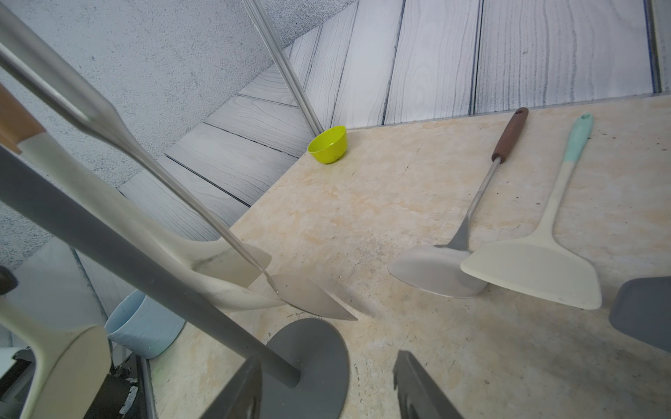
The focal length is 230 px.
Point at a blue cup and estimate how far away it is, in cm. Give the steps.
Location: (143, 326)
Opposite edges: (115, 309), (170, 344)
Apparent size = √((170 - 115)² + (344 - 309)²) = 65 px
True size ≈ 12.2 cm
Distance from the camera = focal length · true size / apparent size = 230 · 12.2 / 65 = 43.2 cm
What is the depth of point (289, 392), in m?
0.266
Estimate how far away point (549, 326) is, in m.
0.202
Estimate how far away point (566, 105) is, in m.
0.366
